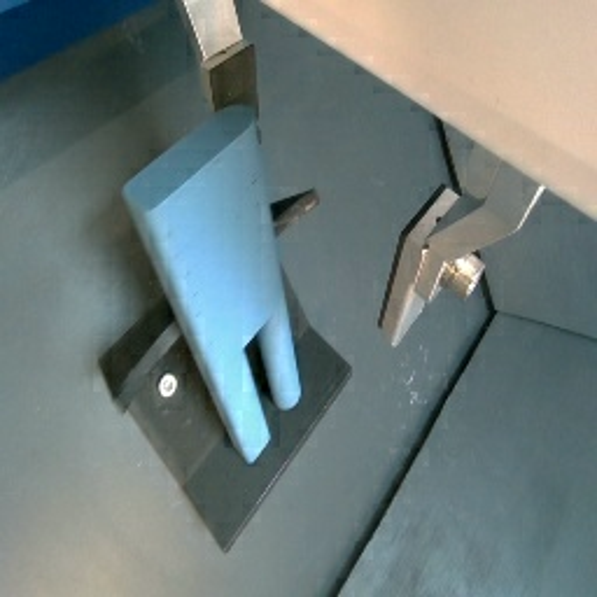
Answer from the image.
Between the spot at (367, 325) and the spot at (166, 176), which is at greater depth?
A. the spot at (166, 176)
B. the spot at (367, 325)
B
Tell me if the spot at (367, 374) is beyond 220 millimeters from the camera.
A. Yes
B. No
A
In terms of distance from the camera, does the spot at (71, 413) exceed the spot at (360, 518)?
A. No
B. Yes
A
How far back from the lens is the spot at (343, 434)?
A. 301 millimeters
B. 199 millimeters
A
